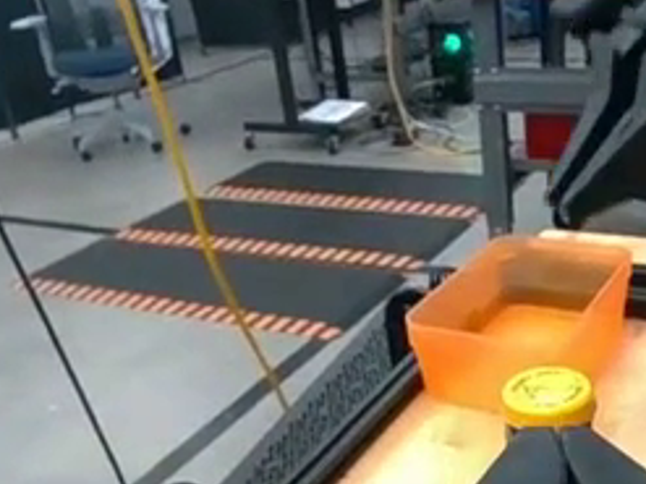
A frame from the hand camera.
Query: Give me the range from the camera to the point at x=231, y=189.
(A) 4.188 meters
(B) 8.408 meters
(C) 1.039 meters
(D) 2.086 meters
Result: (A) 4.188 meters
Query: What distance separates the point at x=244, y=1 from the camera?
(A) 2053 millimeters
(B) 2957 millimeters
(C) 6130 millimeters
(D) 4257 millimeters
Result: (C) 6130 millimeters
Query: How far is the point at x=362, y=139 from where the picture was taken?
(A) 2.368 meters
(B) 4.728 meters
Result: (B) 4.728 meters
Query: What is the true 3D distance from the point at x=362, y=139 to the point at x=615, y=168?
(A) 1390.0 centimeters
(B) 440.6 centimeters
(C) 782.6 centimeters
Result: (B) 440.6 centimeters
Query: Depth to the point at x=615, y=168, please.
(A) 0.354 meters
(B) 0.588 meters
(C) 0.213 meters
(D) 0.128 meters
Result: (A) 0.354 meters
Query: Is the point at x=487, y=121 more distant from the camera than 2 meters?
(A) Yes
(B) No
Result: (A) Yes
